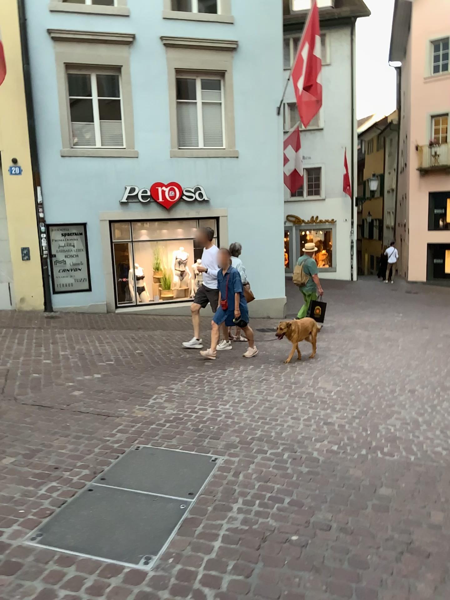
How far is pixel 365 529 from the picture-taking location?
8.44 ft

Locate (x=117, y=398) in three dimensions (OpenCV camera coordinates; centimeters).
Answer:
(-95, 94, 445)

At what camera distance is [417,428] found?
4207 millimetres

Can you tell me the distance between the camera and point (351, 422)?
4273 mm

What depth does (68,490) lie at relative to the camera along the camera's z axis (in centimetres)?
279

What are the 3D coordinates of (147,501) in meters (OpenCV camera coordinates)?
(-0.42, 1.13, 2.71)

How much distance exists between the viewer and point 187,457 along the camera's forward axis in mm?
3328

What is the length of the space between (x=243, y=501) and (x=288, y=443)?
1.00 m

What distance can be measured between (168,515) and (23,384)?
2.63 metres

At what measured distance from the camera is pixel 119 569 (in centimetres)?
213

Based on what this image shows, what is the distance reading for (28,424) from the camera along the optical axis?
12.1 feet

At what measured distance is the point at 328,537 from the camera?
2.48 metres

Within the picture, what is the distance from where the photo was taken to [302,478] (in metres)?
3.12

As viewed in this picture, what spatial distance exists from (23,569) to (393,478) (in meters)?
2.24

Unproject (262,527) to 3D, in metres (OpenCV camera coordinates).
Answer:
(0.19, 1.18, 2.52)
